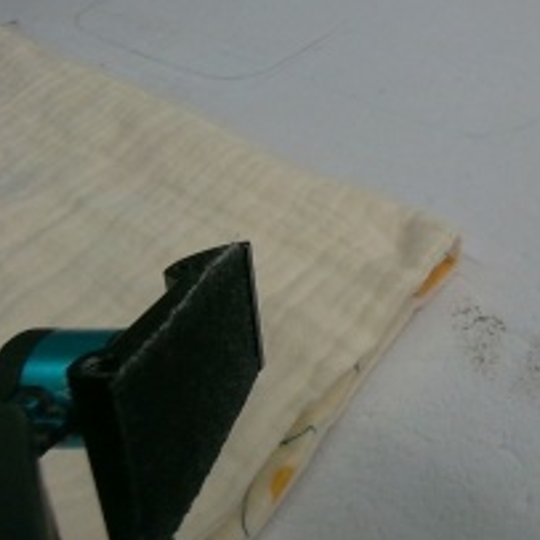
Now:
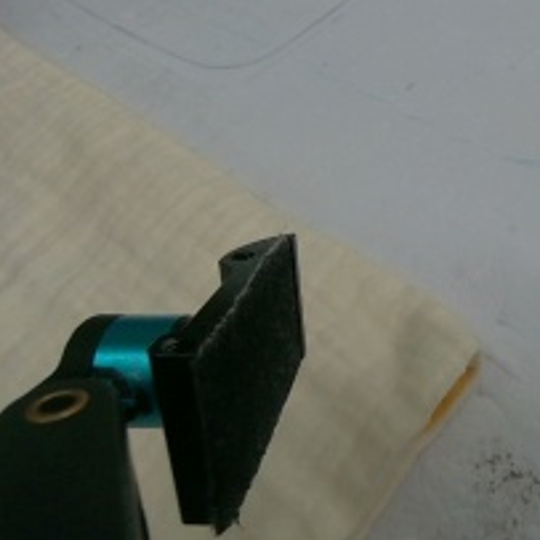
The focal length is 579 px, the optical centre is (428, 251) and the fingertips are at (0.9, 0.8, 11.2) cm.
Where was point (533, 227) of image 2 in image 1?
[483, 174]
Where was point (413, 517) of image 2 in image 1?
[410, 346]
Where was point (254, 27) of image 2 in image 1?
[252, 52]
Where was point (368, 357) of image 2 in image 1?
[378, 252]
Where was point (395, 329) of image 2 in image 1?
[396, 234]
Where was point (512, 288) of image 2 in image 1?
[471, 210]
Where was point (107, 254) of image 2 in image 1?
[159, 193]
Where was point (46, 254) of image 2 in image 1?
[104, 194]
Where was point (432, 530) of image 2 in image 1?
[425, 353]
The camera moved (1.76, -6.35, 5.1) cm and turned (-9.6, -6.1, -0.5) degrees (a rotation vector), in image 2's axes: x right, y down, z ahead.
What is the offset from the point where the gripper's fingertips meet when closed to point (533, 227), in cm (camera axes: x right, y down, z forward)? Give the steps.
In image 1: (483, 174)
Lens distortion: small
Corrected for the turn = (483, 174) rotated by (9.6, 6.1, 0.5) degrees = (551, 71)
Shift in y = 71 − 227 = -156 px
Pixels from centre = 71 − 251 = -180 px
Depth = (focal length × move down − pixels from centre × move ahead) / shift = (579 × (-6.35) − (-180) × 5.1) / (-156) = (-3676.65 − (-918)) / (-156) = -2758.65 / (-156) = 17.7 cm
Right of the camera = (x − centre x) × depth / focal length = (533 − 428) × 17.7 / 579 = 3.2 cm
Down from the camera = (y − centre y) × depth / focal length = (227 − 251) × 17.7 / 579 = -0.7 cm
Offset = (right, down, depth) − fingertips = (3.2, -0.7, 17.7) − (0.9, 0.8, 11.2) = (2.3, -1.5, 6.5) cm
If I closed now, would that point be between the fingertips? no
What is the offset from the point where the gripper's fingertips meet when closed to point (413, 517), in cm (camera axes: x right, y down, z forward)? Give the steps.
In image 1: (410, 346)
Lens distortion: small
Corrected for the turn = (410, 346) rotated by (9.6, 6.1, 0.5) degrees = (471, 248)
Shift in y = 248 − 517 = -269 px
Pixels from centre = 248 − 251 = -3 px
Depth = (focal length × move down − pixels from centre × move ahead) / shift = (579 × (-6.35) − (-3) × 5.1) / (-269) = (-3676.65 − (-15.3)) / (-269) = -3661.35 / (-269) = 13.6 cm
Right of the camera = (x − centre x) × depth / focal length = (413 − 428) × 13.6 / 579 = -0.4 cm
Down from the camera = (y − centre y) × depth / focal length = (517 − 251) × 13.6 / 579 = 6.2 cm
Offset = (right, down, depth) − fingertips = (-0.4, 6.2, 13.6) − (0.9, 0.8, 11.2) = (-1.3, 5.4, 2.4) cm
If I closed now, would that point be between the fingertips? no
